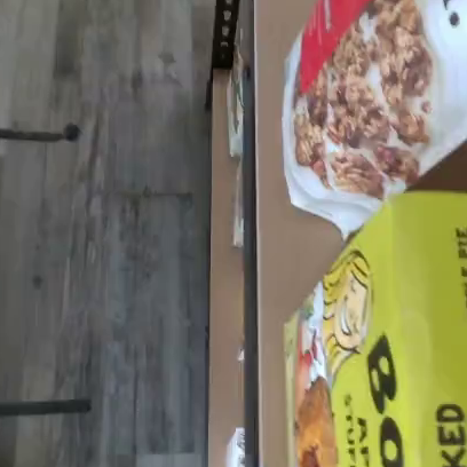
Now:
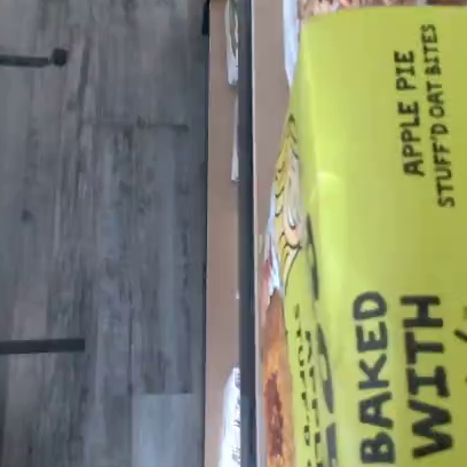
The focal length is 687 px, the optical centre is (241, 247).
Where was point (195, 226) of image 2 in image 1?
[197, 290]
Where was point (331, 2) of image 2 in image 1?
[322, 128]
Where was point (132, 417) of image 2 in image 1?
out of view
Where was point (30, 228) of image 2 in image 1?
[40, 293]
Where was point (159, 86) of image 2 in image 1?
[164, 158]
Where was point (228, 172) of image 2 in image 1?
[230, 237]
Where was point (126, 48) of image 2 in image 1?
[133, 123]
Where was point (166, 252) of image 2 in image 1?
[170, 315]
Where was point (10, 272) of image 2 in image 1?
[21, 336]
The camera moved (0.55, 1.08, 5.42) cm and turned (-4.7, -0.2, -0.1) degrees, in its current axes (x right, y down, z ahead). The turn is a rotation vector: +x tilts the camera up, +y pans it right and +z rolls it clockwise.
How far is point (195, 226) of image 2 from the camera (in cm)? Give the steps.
Same point in image 1: (197, 290)
Lens distortion: small
Without the rotation = (197, 290) rotated by (4.7, 0.2, 0.1) degrees = (199, 234)
Disparity in y = 234 − 226 = 8 px, too small to triangulate
Depth ≈ 106.0 cm
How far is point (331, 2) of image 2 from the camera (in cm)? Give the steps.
Same point in image 1: (322, 128)
Lens distortion: small
Without the rotation = (322, 128) rotated by (4.7, 0.2, 0.1) degrees = (326, 69)
Disparity in y = 69 − 2 = 67 px
Pixels from centre = 69 − 247 = -178 px
Depth = (focal length × move down − pixels from centre × move ahead) / disparity = (687 × 1.08 − (-178) × 5.42) / 67 = (741.96 − (-964.76)) / 67 = 1706.72 / 67 = 25.5 cm
